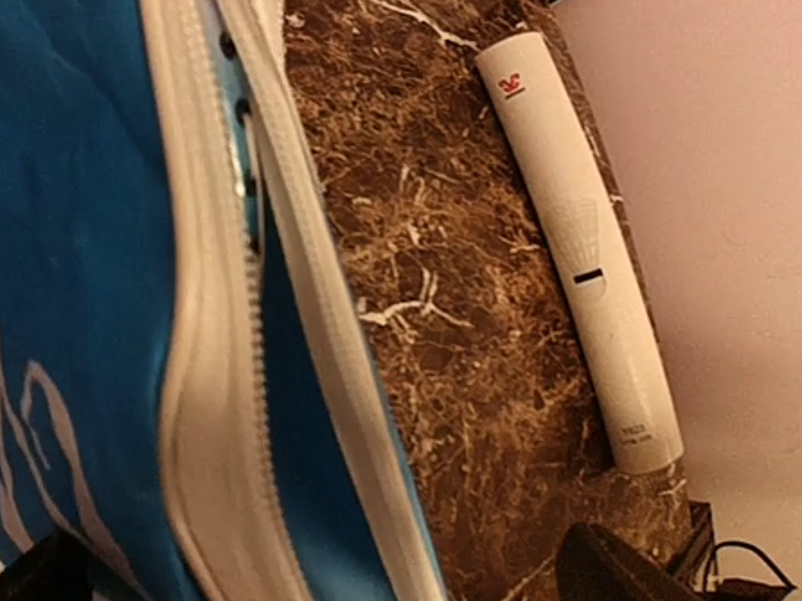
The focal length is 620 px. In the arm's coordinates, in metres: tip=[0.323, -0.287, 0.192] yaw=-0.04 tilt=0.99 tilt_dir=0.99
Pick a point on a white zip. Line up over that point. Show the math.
White zip: pixel (216, 475)
Where the gripper would land: (56, 507)
Error right in the image ≈ -0.029 m (measured in the arm's xy plane; from this camera angle, the point appears right of the landing spot)
Error up in the image ≈ 0.016 m
Image right, in the arm's axes = (cos(yaw), sin(yaw)) = (cos(-0.04), sin(-0.04)) = (0.999, -0.040)
Image up, in the arm's axes = (-sin(yaw), cos(yaw)) = (0.040, 0.999)
Move = error right × image right + error up × image up = -0.029 × (0.999, -0.040) + 0.016 × (0.040, 0.999) = (-0.028, 0.017) m
Goal = tip + move = (0.323, -0.287) + (-0.028, 0.017) = (0.295, -0.270) m
Distance to move = √((-0.028)² + 0.017²) = 0.033 m
Lined up to begin with (within 0.02 m)? 0.033 ≥ 0.02, so no
